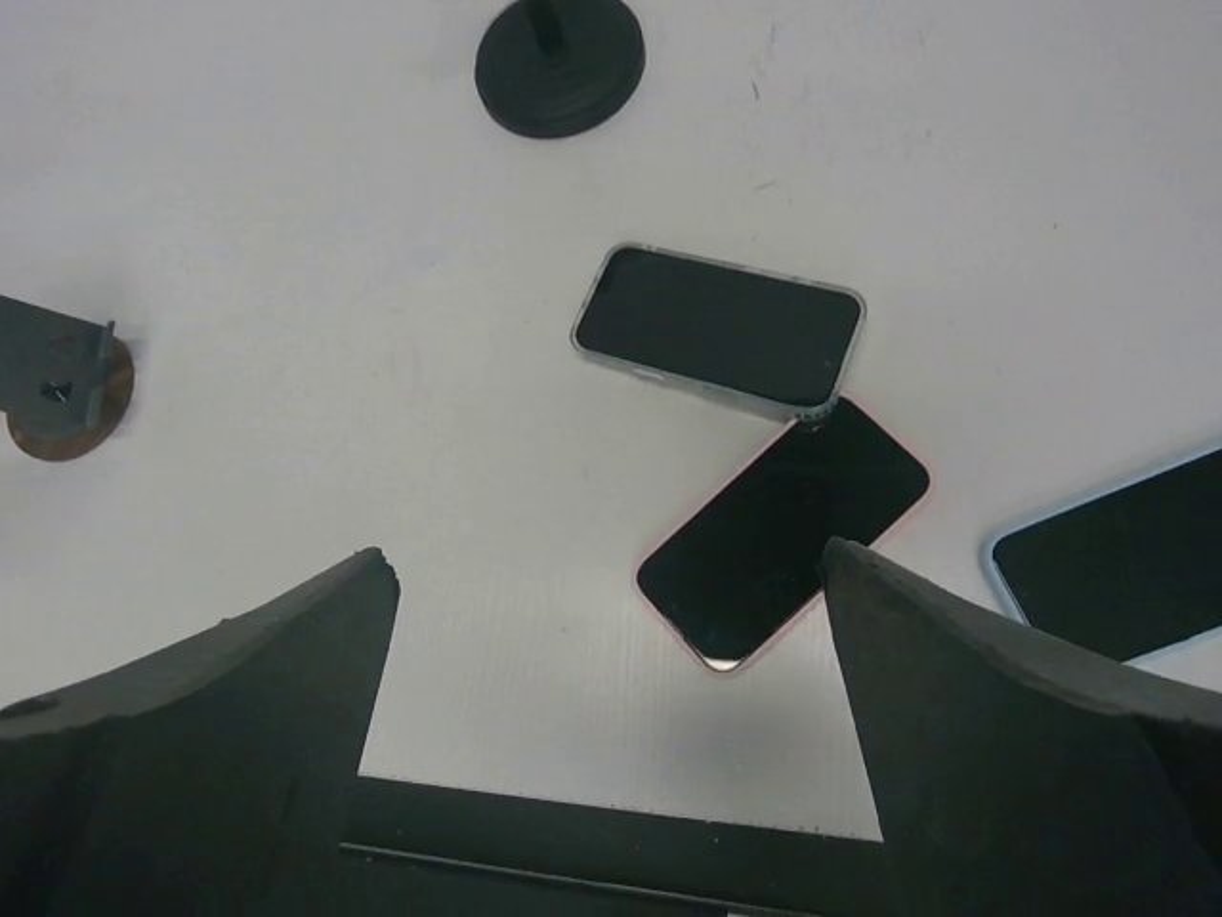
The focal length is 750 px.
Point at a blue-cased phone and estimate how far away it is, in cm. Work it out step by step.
Location: (1117, 558)
Endpoints: (1097, 493), (1162, 658)
Span in pixels = √((1162 - 1097)² + (658 - 493)²) = 177 px
True span ≈ 7.6 cm
Distance = focal length × true span / span in pixels = 750 × 7.6 / 177 = 32.2 cm
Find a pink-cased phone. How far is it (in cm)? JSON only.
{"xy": [783, 533], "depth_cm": 36.3}
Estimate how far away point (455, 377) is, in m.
0.432
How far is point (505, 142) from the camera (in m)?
0.469
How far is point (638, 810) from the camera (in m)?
0.354
